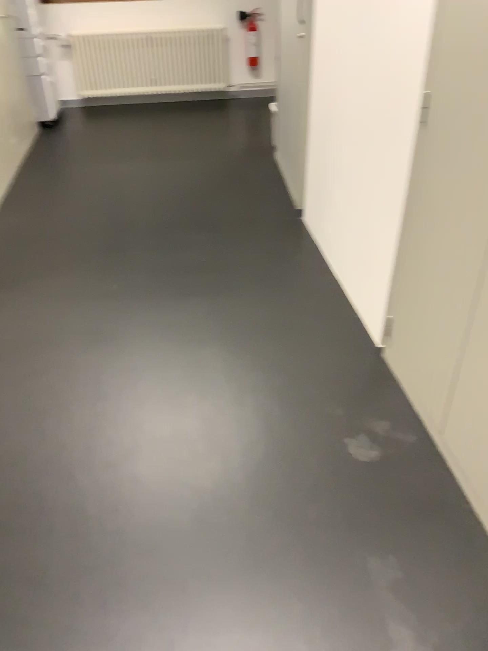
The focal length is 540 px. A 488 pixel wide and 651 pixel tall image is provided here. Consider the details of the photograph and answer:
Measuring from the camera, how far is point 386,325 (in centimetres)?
224

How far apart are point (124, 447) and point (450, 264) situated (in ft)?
3.88

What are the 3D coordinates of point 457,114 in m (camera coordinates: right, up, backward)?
(0.59, 0.56, -1.49)

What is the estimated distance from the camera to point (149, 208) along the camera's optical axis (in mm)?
3451

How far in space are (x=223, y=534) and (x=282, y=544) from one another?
0.54ft

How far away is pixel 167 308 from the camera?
8.23ft

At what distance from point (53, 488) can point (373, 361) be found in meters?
1.26

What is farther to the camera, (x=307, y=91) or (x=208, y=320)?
(x=307, y=91)

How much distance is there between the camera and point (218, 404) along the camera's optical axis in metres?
1.97

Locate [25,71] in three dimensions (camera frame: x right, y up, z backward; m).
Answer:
(-1.68, 1.91, -4.20)

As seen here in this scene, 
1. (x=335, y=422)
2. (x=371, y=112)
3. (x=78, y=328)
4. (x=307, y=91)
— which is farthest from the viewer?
(x=307, y=91)

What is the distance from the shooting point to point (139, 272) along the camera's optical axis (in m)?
2.79

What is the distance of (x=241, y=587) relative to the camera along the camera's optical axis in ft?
4.59

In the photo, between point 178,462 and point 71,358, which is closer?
point 178,462

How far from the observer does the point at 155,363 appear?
85.4 inches

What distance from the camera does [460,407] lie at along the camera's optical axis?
1631 mm

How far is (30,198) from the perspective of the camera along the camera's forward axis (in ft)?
12.0

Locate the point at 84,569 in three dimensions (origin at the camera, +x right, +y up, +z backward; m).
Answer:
(-0.42, -0.67, -1.45)

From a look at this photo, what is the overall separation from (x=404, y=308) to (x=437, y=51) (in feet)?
2.81

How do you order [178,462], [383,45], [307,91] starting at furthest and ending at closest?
[307,91] > [383,45] > [178,462]

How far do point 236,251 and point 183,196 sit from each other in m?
0.88

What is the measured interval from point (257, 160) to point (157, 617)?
11.2 ft

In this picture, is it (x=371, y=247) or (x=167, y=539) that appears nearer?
(x=167, y=539)
